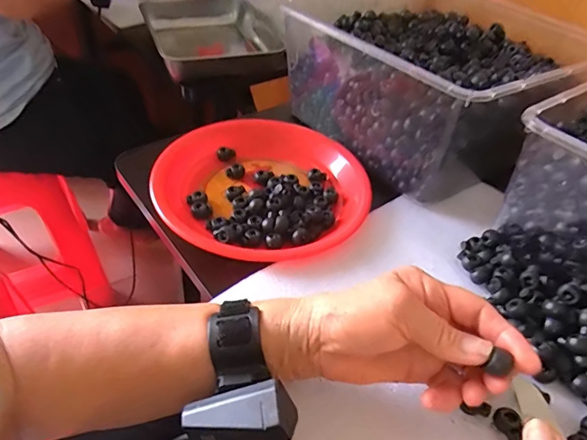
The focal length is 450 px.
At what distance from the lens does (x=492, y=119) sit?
45.7 cm

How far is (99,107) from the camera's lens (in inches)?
52.16

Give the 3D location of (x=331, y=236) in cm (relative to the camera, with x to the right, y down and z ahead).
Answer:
(3.7, 1.6, 43.1)

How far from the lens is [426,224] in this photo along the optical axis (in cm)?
47.3

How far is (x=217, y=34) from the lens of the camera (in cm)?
85.8

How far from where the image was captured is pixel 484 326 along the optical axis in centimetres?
29.0

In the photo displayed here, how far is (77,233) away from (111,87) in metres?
0.46

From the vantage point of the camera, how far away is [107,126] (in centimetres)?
137.5

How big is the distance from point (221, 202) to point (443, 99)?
0.25 metres

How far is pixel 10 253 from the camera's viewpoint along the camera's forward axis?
1341 mm

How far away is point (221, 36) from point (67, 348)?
725 millimetres

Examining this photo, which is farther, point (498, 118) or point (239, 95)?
point (239, 95)

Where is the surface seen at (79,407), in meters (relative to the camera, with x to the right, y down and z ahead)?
(-0.143, 0.125, 0.288)

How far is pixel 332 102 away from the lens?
21.35 inches

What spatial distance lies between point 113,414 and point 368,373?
0.581ft

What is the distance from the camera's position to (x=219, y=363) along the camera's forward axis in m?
0.30

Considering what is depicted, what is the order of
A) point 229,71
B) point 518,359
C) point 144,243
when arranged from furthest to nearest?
point 144,243 > point 229,71 > point 518,359

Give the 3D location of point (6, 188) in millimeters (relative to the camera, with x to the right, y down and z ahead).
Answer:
(-604, -67, 910)

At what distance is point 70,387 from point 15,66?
696 millimetres

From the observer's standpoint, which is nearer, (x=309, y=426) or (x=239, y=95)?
(x=309, y=426)

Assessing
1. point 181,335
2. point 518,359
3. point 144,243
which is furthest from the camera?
point 144,243

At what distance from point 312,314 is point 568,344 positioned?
0.21 metres
